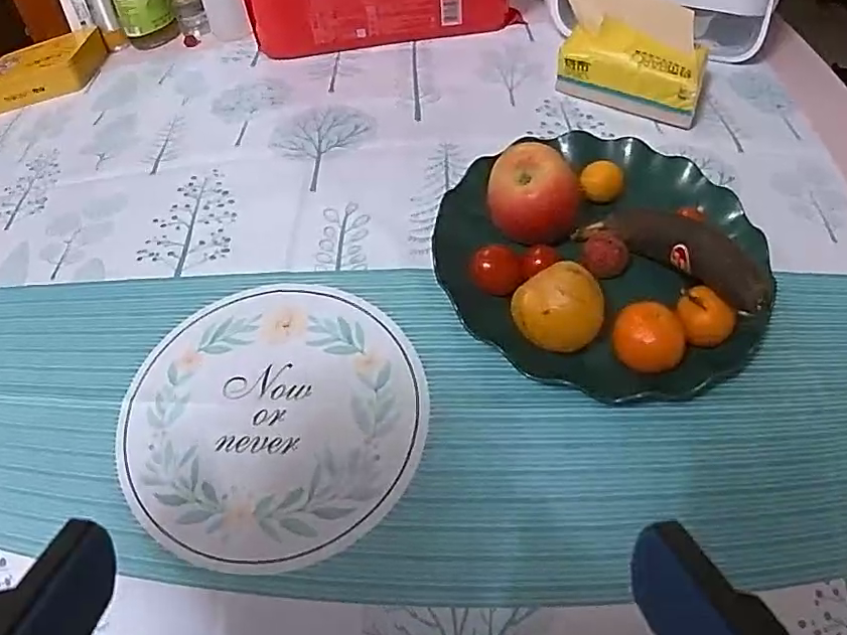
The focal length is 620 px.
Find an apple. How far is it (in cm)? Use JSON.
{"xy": [535, 190], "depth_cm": 38.4}
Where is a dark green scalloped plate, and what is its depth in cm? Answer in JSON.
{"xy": [653, 177], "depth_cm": 43.3}
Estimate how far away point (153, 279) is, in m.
0.458
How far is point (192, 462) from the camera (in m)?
0.364
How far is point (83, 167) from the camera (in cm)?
57.1
